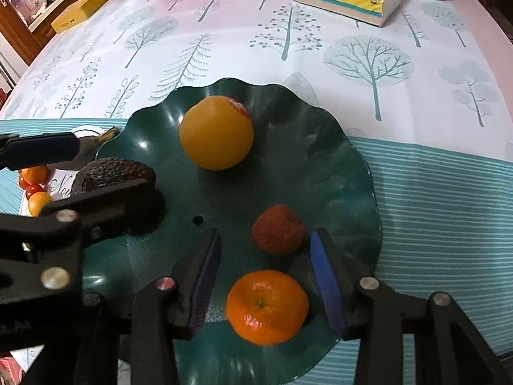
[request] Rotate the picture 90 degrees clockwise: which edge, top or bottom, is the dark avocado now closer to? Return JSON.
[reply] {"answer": "top"}
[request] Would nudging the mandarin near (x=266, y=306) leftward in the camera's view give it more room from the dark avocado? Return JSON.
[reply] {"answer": "no"}
